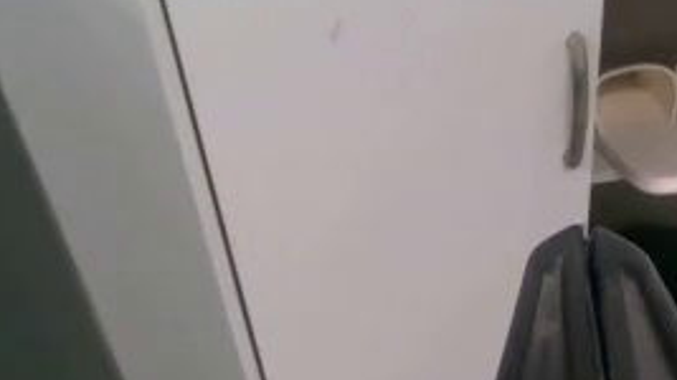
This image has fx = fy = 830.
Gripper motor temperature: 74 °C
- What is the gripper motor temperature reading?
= 74 °C
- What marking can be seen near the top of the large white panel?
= A small greyish smudge
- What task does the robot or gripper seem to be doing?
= Probably opening or closing a cabinet door
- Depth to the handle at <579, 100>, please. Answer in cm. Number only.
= 47.4
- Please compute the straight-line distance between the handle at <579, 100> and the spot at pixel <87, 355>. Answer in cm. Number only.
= 51.8
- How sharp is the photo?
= It is rather soft and blurry, with little fine detail.
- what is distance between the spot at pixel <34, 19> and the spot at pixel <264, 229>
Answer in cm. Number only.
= 30.9
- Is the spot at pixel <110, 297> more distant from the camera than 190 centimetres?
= no
